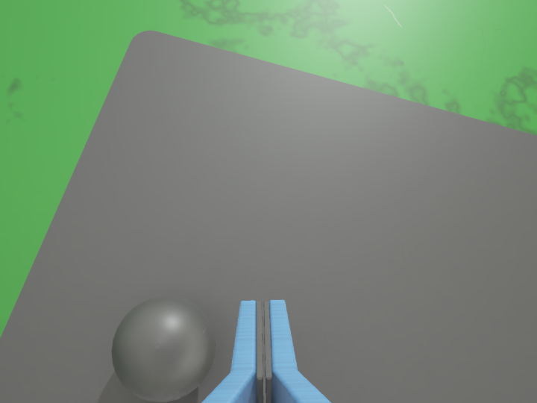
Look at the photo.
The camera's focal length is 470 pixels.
The straight-line distance between the gripper tips and point (353,283) is 8.9 cm.
Relative to the gripper, point (79,292) is on the left.
With respect to the gripper tips, the lateral displacement of point (215,257) is 2.3 cm left.
The scene depth at point (79,292) is 22.5 cm.
The forward offset of point (215,257) from the gripper's fingertips along the gripper's axis is 7.3 cm.
